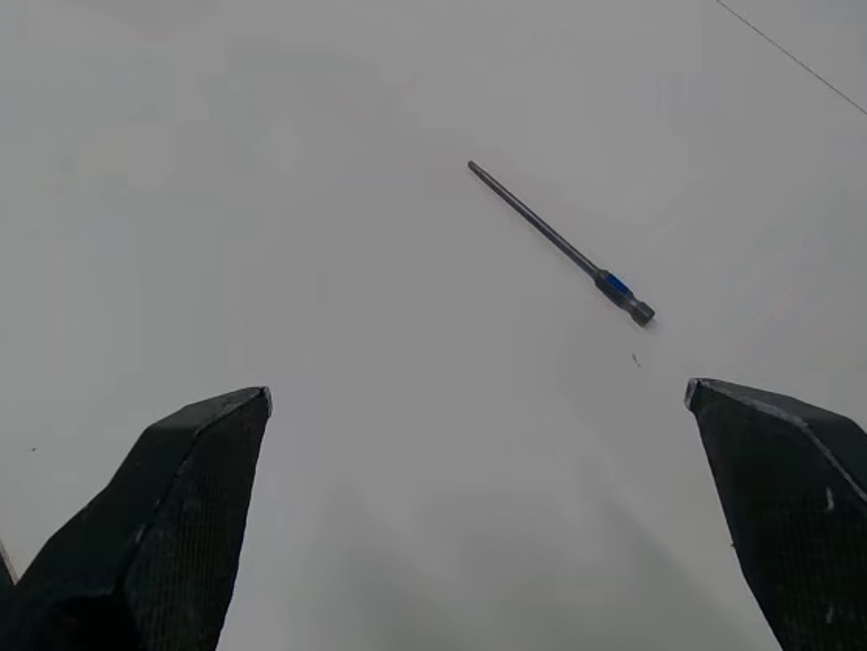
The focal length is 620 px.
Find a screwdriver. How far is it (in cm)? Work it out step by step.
Position in the image: (605, 278)
Opposite edges: (472, 161), (649, 321)
Apparent size = √((649 − 472)² + (321 − 161)²) = 239 px
True size ≈ 9.4 cm
Distance from the camera = focal length × true size ÷ apparent size = 620 × 9.4 ÷ 239 = 24.4 cm
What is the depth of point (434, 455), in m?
0.178
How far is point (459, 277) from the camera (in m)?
0.224
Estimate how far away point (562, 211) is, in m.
0.241
